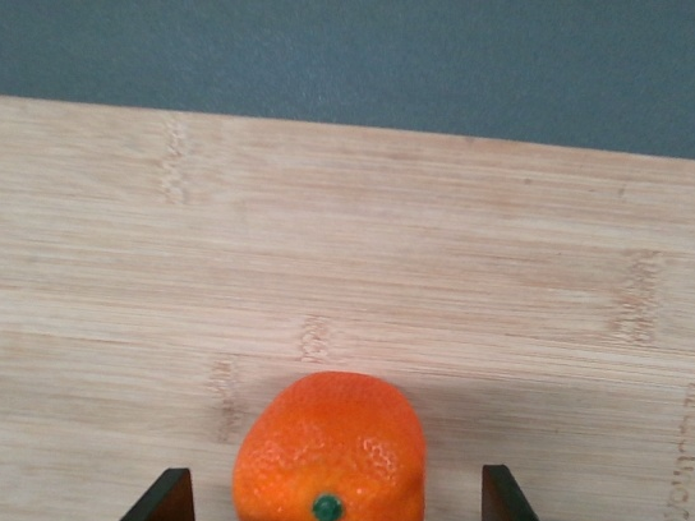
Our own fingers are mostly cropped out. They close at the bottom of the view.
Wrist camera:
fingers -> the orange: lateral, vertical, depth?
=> 0.1 in left, 0.7 in up and 0.7 in back in the gripper frame.
